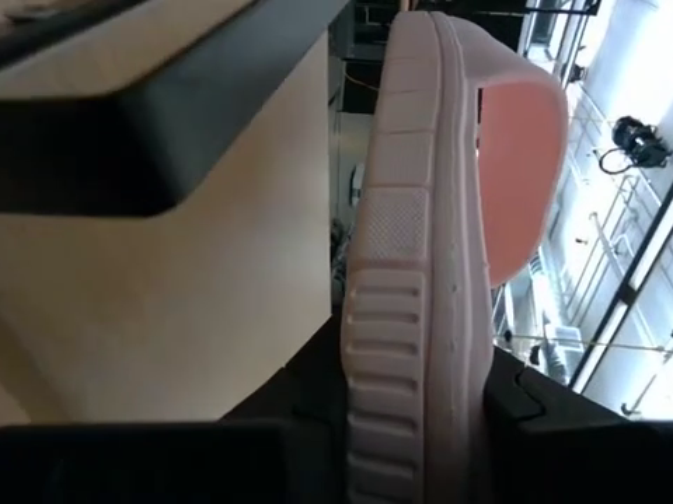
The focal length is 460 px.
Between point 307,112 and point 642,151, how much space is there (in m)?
4.623

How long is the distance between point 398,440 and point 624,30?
17.429ft

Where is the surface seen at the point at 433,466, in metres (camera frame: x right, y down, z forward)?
(0.014, 0.031, 0.064)

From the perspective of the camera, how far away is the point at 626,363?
12.497 feet

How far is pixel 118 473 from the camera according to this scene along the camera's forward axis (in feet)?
0.119

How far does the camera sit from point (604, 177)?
14.520 feet

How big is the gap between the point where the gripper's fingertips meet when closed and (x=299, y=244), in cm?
14.8

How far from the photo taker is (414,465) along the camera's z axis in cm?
6.3

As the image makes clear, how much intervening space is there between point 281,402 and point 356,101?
17.249 feet

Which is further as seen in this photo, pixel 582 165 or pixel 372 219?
pixel 582 165

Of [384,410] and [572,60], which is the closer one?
[384,410]

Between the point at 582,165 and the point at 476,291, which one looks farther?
the point at 582,165

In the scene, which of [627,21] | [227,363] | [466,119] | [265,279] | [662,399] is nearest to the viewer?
[466,119]

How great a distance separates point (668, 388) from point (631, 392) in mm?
357

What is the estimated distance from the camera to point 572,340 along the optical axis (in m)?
4.456

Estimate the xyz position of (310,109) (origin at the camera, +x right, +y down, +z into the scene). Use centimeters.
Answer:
(-1.3, -7.4, 23.6)

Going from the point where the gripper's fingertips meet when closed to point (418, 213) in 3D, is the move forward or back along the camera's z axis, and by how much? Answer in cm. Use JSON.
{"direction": "back", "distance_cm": 3.3}

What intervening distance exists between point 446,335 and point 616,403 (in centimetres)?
470.3

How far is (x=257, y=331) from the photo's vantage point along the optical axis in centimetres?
20.1

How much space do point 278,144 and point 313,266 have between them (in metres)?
0.110

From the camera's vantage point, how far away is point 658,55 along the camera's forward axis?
3.736 meters

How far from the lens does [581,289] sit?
15.023ft

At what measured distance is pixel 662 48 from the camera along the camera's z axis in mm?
3682

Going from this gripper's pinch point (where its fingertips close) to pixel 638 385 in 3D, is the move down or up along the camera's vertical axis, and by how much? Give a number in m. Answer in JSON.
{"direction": "down", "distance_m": 1.089}

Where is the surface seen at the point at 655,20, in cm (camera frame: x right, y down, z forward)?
(270.8, -196.9, 376.9)

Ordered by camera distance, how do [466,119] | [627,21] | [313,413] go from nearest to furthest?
[313,413]
[466,119]
[627,21]

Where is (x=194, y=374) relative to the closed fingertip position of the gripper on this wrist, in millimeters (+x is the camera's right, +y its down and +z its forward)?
(-58, 19, 36)
